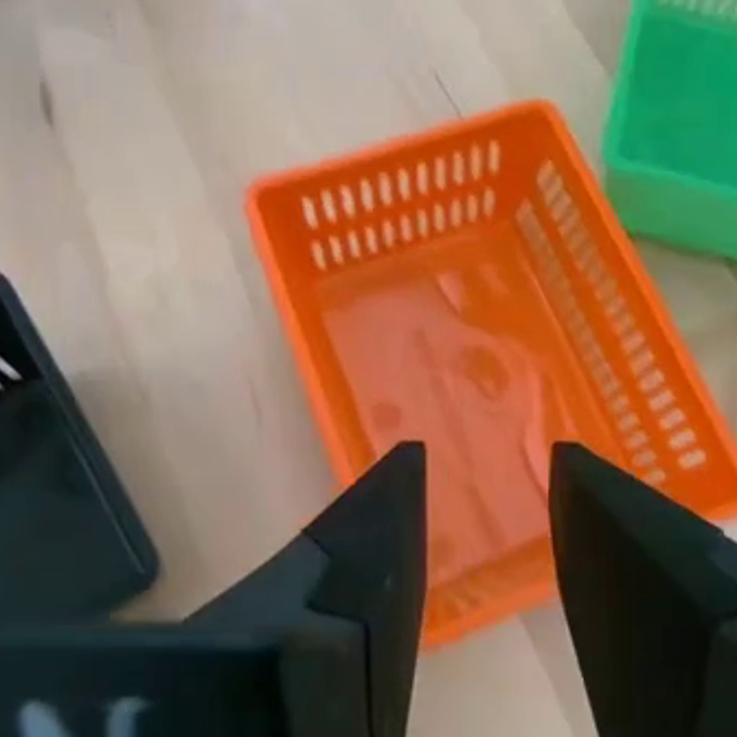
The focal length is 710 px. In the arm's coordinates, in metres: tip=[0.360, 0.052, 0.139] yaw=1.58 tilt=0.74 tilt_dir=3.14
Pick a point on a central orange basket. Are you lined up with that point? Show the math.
Central orange basket: at (490, 354)
Where the gripper would land if it went straight down: (450, 567)
Offset right in the image ≈ 0.016 m
Offset up in the image ≈ 0.081 m
Image right, in the arm's axes = (cos(yaw), sin(yaw)) = (cos(1.58), sin(1.58)) = (-0.009, 1.000)
Image up, in the arm's axes = (-sin(yaw), cos(yaw)) = (-1.000, -0.009)
Move = offset right · image right + offset up · image up = 0.016 · (-0.009, 1.000) + 0.081 · (-1.000, -0.009) = (-0.081, 0.015) m
New position = tip + move = (0.360, 0.052) + (-0.081, 0.015) = (0.279, 0.067) m
Distance to move = √((-0.081)² + 0.015²) = 0.082 m
Lined up (within 0.02 m)? 0.082 ≥ 0.02, so no
